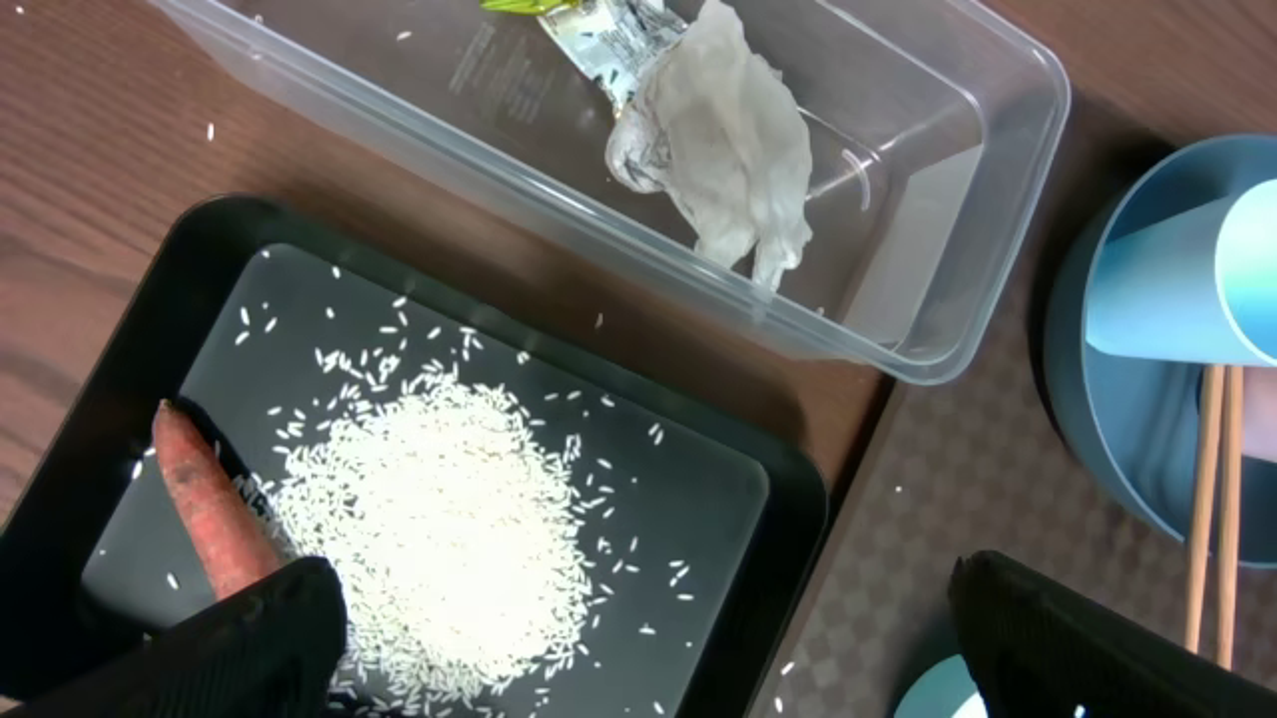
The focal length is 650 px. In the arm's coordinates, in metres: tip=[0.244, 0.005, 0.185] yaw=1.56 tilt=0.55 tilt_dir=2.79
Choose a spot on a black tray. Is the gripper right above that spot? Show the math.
Black tray: pixel (721, 509)
Going straight down, the gripper lands at: (551, 462)
Offset right in the image ≈ 0.077 m
Offset up in the image ≈ -0.022 m
Image right, in the arm's axes = (cos(yaw), sin(yaw)) = (cos(1.56), sin(1.56)) = (0.011, 1.000)
Image up, in the arm's axes = (-sin(yaw), cos(yaw)) = (-1.000, 0.011)
Move = offset right × image right + offset up × image up = 0.077 × (0.011, 1.000) + (-0.022) × (-1.000, 0.011) = (0.023, 0.077) m
Goal = tip + move = (0.244, 0.005) + (0.023, 0.077) = (0.267, 0.082) m
Distance to move = √(0.023² + 0.077²) = 0.080 m
Lined up (within 0.02 m)? 0.080 ≥ 0.02, so no
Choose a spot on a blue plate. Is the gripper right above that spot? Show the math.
Blue plate: pixel (1124, 399)
Going straight down, the gripper lands at: (551, 462)
Offset right in the image ≈ 0.295 m
Offset up in the image ≈ 0.030 m
Image right, in the arm's axes = (cos(yaw), sin(yaw)) = (cos(1.56), sin(1.56)) = (0.011, 1.000)
Image up, in the arm's axes = (-sin(yaw), cos(yaw)) = (-1.000, 0.011)
Move = offset right × image right + offset up × image up = 0.295 × (0.011, 1.000) + 0.030 × (-1.000, 0.011) = (-0.027, 0.295) m
Goal = tip + move = (0.244, 0.005) + (-0.027, 0.295) = (0.217, 0.300) m
Distance to move = √((-0.027)² + 0.295²) = 0.296 m
Lined up (within 0.02 m)? 0.296 ≥ 0.02, so no
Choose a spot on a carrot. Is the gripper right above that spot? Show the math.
Carrot: pixel (232, 547)
Going straight down, the gripper lands at: (551, 462)
Offset right in the image ≈ -0.121 m
Offset up in the image ≈ -0.030 m
Image right, in the arm's axes = (cos(yaw), sin(yaw)) = (cos(1.56), sin(1.56)) = (0.011, 1.000)
Image up, in the arm's axes = (-sin(yaw), cos(yaw)) = (-1.000, 0.011)
Move = offset right × image right + offset up × image up = -0.121 × (0.011, 1.000) + (-0.030) × (-1.000, 0.011) = (0.029, -0.121) m
Goal = tip + move = (0.244, 0.005) + (0.029, -0.121) = (0.273, -0.116) m
Distance to move = √(0.029² + (-0.121)²) = 0.124 m
Lined up (within 0.02 m)? 0.124 ≥ 0.02, so no
